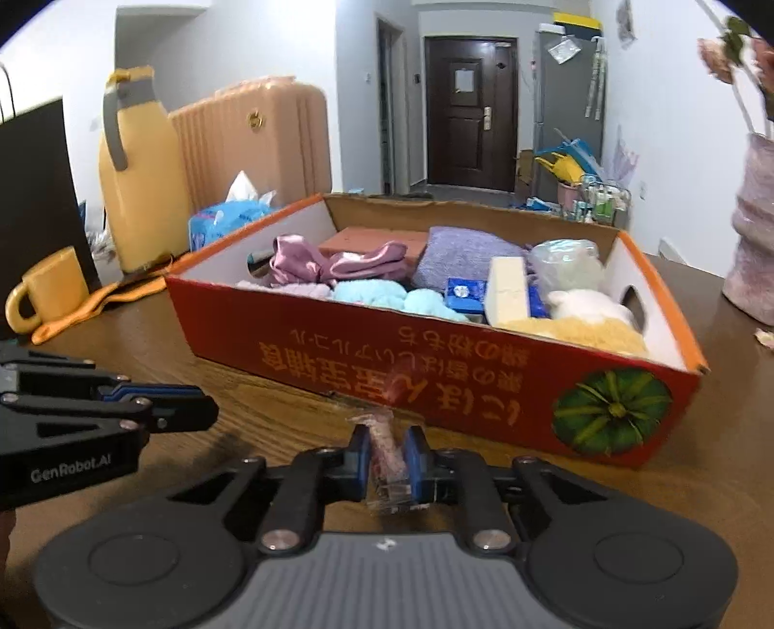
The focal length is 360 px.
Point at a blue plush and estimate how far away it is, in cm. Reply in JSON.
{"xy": [382, 293], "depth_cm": 23.5}
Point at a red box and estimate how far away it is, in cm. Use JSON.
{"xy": [533, 392], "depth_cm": 15.4}
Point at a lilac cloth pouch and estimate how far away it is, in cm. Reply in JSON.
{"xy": [455, 252], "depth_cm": 30.5}
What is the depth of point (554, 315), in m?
0.22
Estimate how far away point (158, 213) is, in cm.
41.1
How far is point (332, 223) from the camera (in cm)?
39.3
